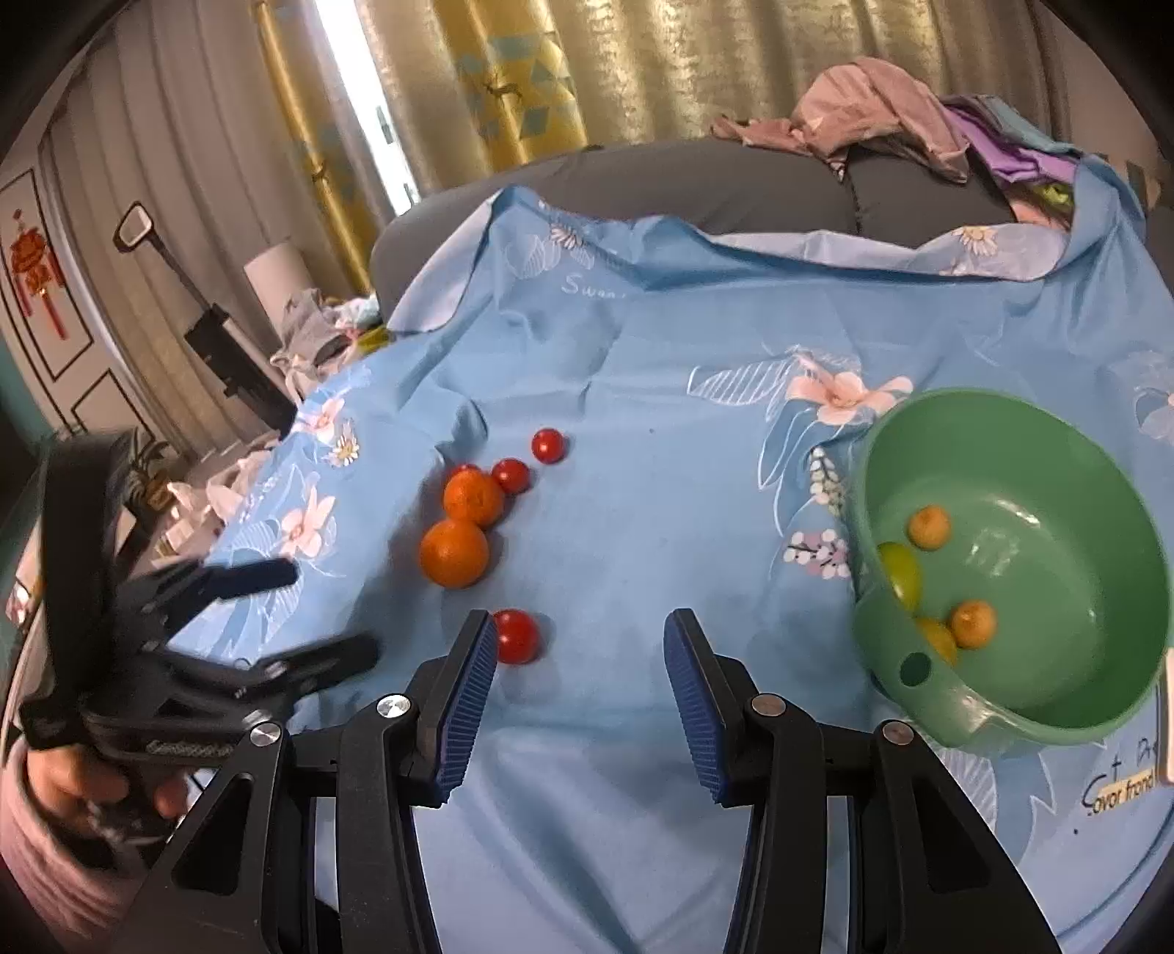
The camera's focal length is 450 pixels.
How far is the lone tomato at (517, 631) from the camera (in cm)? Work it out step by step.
True size ≈ 3.0 cm
Edges: (515, 609), (522, 665)
Size in pixels = √((522 - 515)² + (665 - 609)²) = 56 px
Depth = focal length · true size / size in pixels = 450 · 3.0 / 56 = 24.1 cm
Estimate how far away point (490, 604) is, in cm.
27.1
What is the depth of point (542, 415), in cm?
37.5
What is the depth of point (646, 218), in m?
0.501
